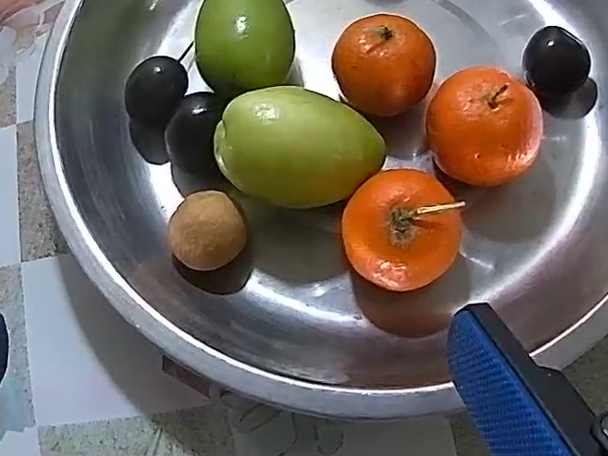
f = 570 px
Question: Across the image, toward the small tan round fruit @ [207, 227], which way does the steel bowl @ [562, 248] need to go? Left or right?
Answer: left

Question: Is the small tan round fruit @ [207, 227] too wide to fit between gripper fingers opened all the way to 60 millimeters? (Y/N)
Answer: N

